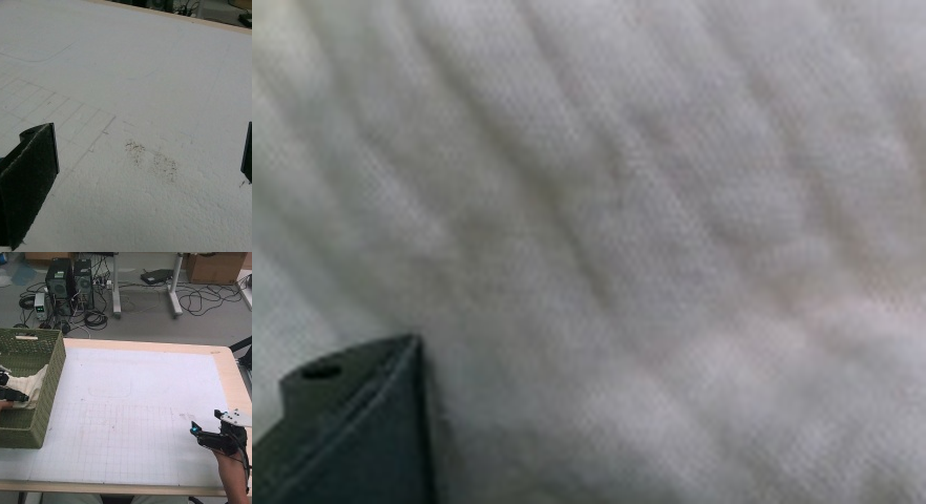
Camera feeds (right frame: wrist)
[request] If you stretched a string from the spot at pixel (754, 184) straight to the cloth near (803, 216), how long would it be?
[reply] 0.006 m
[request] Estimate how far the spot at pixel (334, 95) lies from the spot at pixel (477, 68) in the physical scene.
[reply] 0.023 m
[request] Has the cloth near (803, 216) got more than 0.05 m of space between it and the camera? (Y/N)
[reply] Y
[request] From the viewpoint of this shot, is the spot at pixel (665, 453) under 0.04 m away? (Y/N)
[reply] N
